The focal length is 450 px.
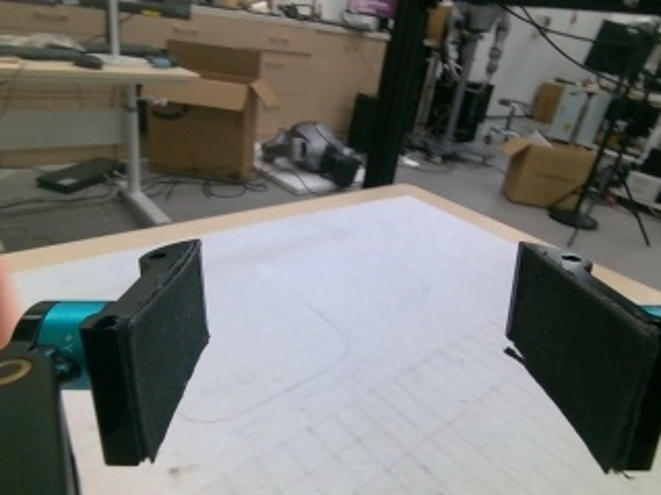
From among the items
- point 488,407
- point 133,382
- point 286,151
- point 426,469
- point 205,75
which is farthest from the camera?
point 286,151

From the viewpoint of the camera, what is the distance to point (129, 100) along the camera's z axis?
5.808ft

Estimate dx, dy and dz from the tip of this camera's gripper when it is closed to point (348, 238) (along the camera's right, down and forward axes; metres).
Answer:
(0.014, -0.018, 0.414)

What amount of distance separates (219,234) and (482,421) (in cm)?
31.6

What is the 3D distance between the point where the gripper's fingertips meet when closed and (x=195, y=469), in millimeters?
185

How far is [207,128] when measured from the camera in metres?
2.288

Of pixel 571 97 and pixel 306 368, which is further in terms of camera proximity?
pixel 571 97

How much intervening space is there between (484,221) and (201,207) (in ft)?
5.336

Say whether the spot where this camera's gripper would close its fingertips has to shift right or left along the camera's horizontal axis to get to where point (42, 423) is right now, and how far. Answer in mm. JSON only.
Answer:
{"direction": "left", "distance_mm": 40}

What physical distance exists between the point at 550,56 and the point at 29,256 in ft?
15.476

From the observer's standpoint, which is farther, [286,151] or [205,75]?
[286,151]

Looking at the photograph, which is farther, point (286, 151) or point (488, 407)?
point (286, 151)

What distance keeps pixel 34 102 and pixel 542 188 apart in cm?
266.5

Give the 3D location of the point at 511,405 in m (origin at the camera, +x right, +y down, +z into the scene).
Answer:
(0.128, 0.112, 0.321)

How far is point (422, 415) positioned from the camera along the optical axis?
0.979 ft

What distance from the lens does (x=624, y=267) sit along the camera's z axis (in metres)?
2.139

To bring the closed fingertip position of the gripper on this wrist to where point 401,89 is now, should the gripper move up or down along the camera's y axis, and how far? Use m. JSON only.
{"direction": "up", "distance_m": 0.510}

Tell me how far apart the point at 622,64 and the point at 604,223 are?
1.125 m

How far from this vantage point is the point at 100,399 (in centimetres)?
6.7

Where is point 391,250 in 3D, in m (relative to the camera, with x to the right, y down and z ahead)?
(0.069, 0.004, 0.515)

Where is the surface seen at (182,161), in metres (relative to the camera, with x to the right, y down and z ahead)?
(-0.794, -0.460, 2.375)

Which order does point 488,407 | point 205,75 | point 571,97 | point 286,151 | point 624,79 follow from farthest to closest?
1. point 571,97
2. point 624,79
3. point 286,151
4. point 205,75
5. point 488,407

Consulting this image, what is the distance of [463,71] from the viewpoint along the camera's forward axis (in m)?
3.481

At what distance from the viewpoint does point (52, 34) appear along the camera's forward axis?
5.718ft

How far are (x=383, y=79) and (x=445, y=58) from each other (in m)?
2.367

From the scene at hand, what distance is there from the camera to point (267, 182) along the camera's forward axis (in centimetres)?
250.9

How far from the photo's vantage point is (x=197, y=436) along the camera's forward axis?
25.6cm
